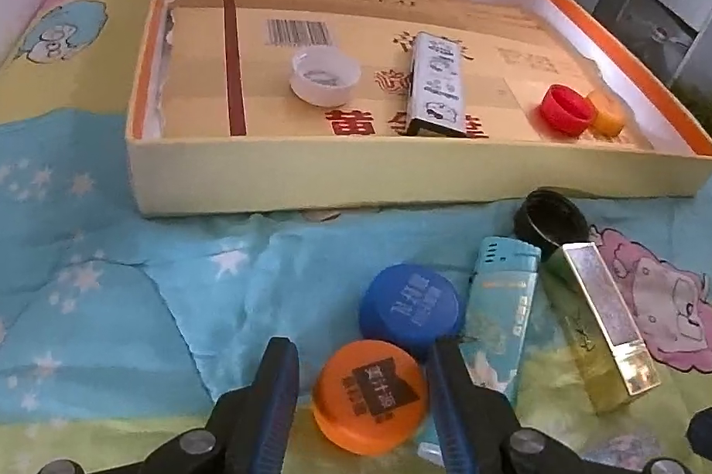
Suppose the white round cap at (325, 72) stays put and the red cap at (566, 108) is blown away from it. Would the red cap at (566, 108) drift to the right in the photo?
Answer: Yes.
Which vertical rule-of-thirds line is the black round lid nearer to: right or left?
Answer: Right.
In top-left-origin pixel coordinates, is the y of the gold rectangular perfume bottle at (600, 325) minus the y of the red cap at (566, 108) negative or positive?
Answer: Positive.
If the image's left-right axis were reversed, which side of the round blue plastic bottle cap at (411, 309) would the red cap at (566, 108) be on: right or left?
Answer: Left.
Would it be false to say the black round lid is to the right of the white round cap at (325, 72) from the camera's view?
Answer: No.
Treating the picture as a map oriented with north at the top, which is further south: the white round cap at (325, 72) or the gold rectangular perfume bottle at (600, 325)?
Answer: The gold rectangular perfume bottle.
